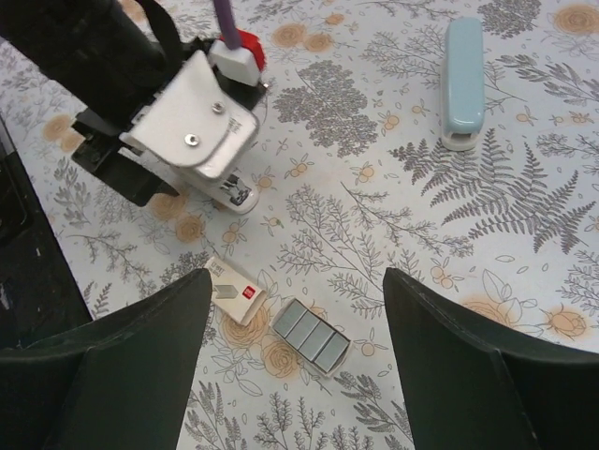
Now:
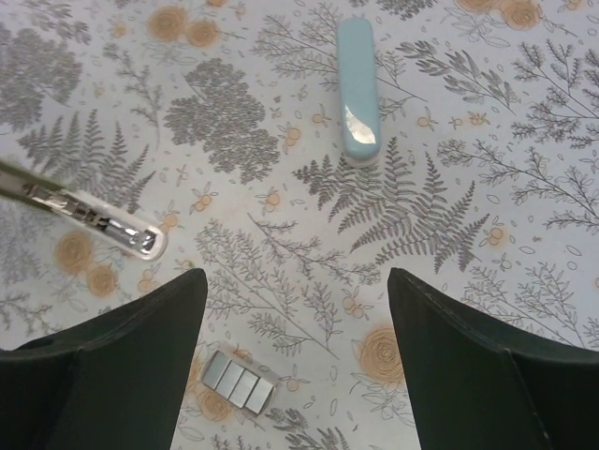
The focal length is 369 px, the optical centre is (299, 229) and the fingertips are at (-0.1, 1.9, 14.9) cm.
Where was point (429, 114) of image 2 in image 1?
[528, 112]
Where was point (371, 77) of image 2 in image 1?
[479, 66]
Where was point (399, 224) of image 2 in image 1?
[495, 203]
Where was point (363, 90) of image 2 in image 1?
[469, 76]
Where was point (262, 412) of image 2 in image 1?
[332, 371]
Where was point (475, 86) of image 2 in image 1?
[577, 91]
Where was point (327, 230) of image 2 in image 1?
[419, 202]
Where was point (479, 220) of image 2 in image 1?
[584, 207]
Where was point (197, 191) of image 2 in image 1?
[295, 160]
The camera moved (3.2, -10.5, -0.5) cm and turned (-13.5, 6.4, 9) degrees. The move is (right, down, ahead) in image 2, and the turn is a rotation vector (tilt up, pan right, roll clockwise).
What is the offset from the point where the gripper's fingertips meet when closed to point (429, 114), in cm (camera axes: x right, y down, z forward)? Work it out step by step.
In image 1: (528, 112)
Lens distortion: small
Without the rotation = (528, 112) rotated by (13.5, -6.4, -9) degrees = (469, -17)
Shift in y = -17 - 114 = -131 px
Pixels from centre = -17 - 229 = -246 px
Depth = (focal length * move down - pixels from centre * move ahead) / shift = (369 * (-10.5) - (-246) * (-0.5)) / (-131) = (-3874.5 - 123) / (-131) = -3997.5 / (-131) = 30.5 cm
Right of the camera = (x - centre x) * depth / focal length = (429 - 299) * 30.5 / 369 = 10.7 cm
Down from the camera = (y - centre y) * depth / focal length = (114 - 229) * 30.5 / 369 = -9.5 cm
Offset = (right, down, depth) - fingertips = (10.7, -9.5, 30.5) - (-0.1, 1.9, 14.9) = (10.8, -11.4, 15.6) cm
Would closing now pinch that exact spot? no
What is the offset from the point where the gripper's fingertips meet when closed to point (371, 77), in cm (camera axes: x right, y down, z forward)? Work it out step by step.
In image 1: (479, 66)
Lens distortion: small
Without the rotation = (479, 66) rotated by (13.5, -6.4, -9) degrees = (416, -68)
Shift in y = -68 - 77 = -145 px
Pixels from centre = -68 - 229 = -297 px
Depth = (focal length * move down - pixels from centre * move ahead) / shift = (369 * (-10.5) - (-297) * (-0.5)) / (-145) = (-3874.5 - 148.5) / (-145) = -4023 / (-145) = 27.7 cm
Right of the camera = (x - centre x) * depth / focal length = (371 - 299) * 27.7 / 369 = 5.4 cm
Down from the camera = (y - centre y) * depth / focal length = (77 - 229) * 27.7 / 369 = -11.4 cm
Offset = (right, down, depth) - fingertips = (5.4, -11.4, 27.7) - (-0.1, 1.9, 14.9) = (5.5, -13.3, 12.8) cm
Would closing now pinch that exact spot? no
